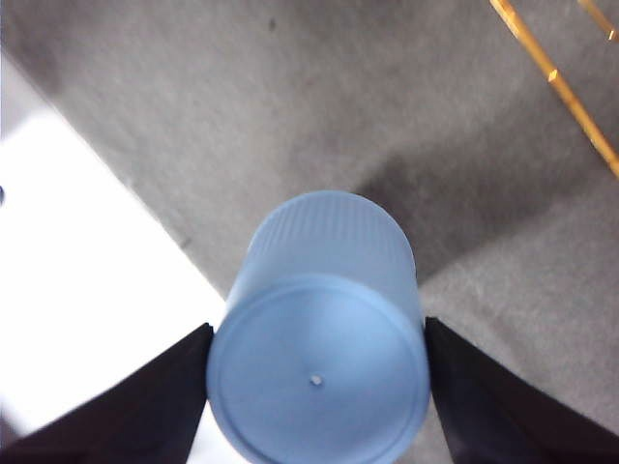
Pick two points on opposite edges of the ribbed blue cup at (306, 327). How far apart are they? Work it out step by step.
Real size ≈ 5.1 cm
Edges: (221, 327), (422, 327)
Size in the image = 422 - 221 = 201 px
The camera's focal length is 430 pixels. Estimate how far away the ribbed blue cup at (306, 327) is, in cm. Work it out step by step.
Depth = focal length · real size / size in the image = 430 · 5.1 / 201 = 10.9 cm
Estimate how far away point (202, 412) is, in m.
0.112
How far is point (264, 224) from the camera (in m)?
0.155
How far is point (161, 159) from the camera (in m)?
0.310
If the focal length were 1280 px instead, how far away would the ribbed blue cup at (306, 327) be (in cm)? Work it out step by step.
Depth = focal length · real size / size in the image = 1280 · 5.1 / 201 = 32.5 cm
